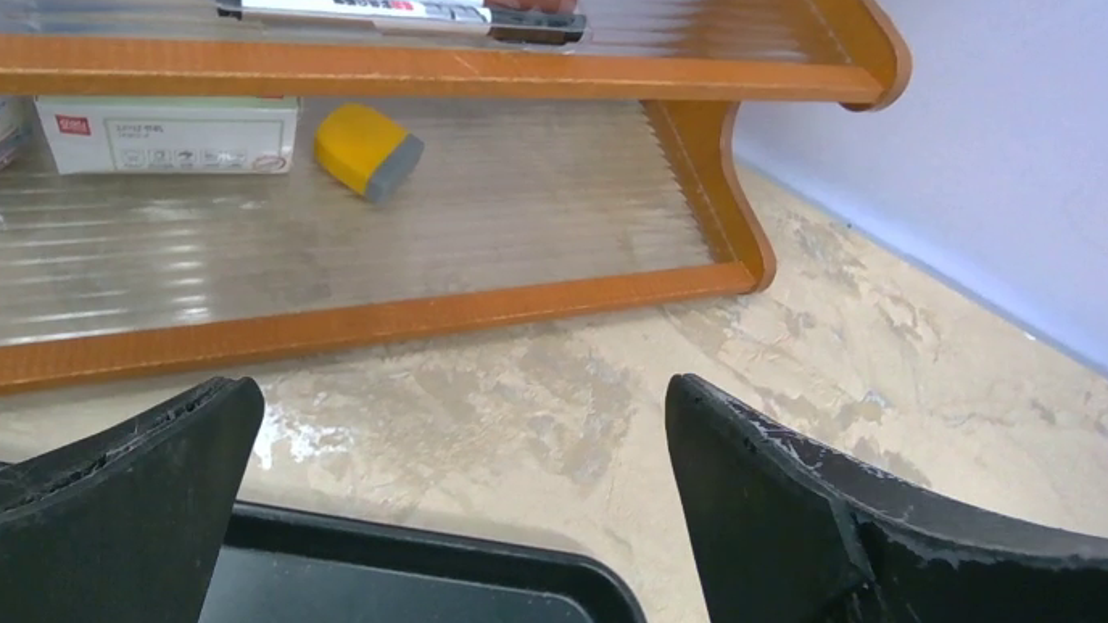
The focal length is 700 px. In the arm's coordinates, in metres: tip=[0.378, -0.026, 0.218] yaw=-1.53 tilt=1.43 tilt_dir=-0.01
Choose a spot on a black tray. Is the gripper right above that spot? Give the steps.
Black tray: pixel (342, 586)
Going straight down, the gripper lands at: (329, 561)
Error right in the picture: about 0.007 m
Error up in the picture: about -0.010 m
Picture right, in the arm's axes = (cos(yaw), sin(yaw)) = (cos(-1.53), sin(-1.53)) = (0.041, -0.999)
Picture up, in the arm's axes = (-sin(yaw), cos(yaw)) = (0.999, 0.041)
Move = error right * picture right + error up * picture up = 0.007 * (0.041, -0.999) + (-0.010) * (0.999, 0.041) = (-0.010, -0.007) m
Goal = tip + move = (0.378, -0.026) + (-0.010, -0.007) = (0.368, -0.033) m
Length of the move = sqrt((-0.010)^2 + (-0.007)^2) = 0.012 m
Lined up (within 0.02 m)? 0.012 < 0.02, so yes
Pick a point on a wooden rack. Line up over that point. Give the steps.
Wooden rack: pixel (693, 84)
Going straight down, the gripper lands at: (329, 561)
Error right in the picture: about 0.113 m
Error up in the picture: about 0.175 m
Picture right, in the arm's axes = (cos(yaw), sin(yaw)) = (cos(-1.53), sin(-1.53)) = (0.041, -0.999)
Picture up, in the arm's axes = (-sin(yaw), cos(yaw)) = (0.999, 0.041)
Move = error right * picture right + error up * picture up = 0.113 * (0.041, -0.999) + 0.175 * (0.999, 0.041) = (0.179, -0.106) m
Goal = tip + move = (0.378, -0.026) + (0.179, -0.106) = (0.557, -0.132) m
Length of the move = sqrt(0.179^2 + (-0.106)^2) = 0.208 m
Lined up to begin with (within 0.02 m)? 0.208 >= 0.02, so no
